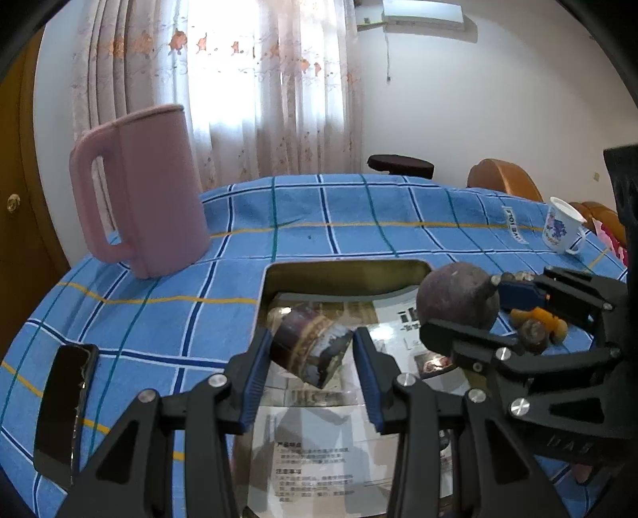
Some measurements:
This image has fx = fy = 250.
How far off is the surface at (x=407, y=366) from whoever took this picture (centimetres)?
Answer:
approx. 17.0 cm
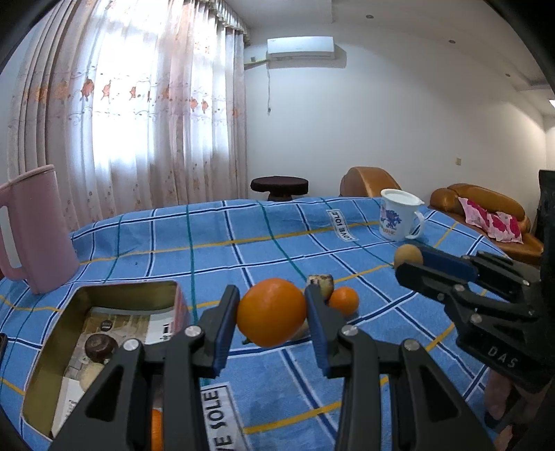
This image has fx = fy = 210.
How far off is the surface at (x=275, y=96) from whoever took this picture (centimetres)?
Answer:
approx. 216.1 cm
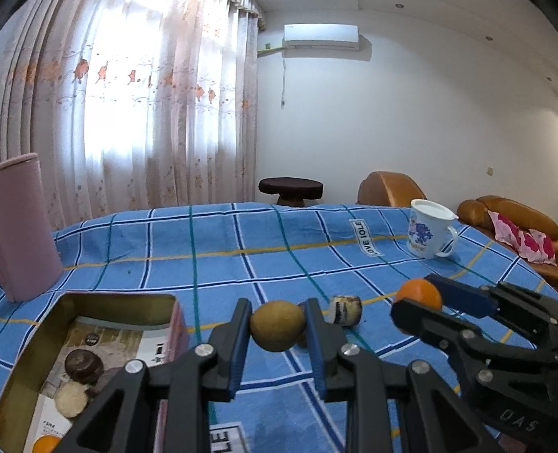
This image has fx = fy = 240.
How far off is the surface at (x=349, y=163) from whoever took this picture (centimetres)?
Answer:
approx. 239.9 cm
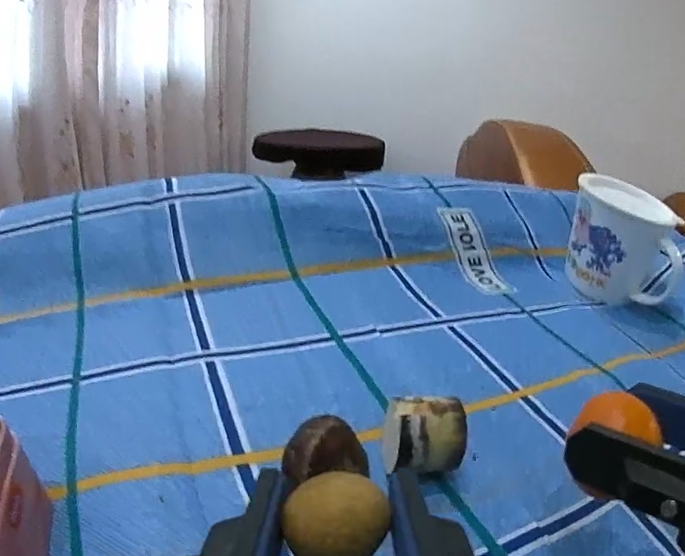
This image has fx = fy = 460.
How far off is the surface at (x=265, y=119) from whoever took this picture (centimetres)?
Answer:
approx. 241.4 cm
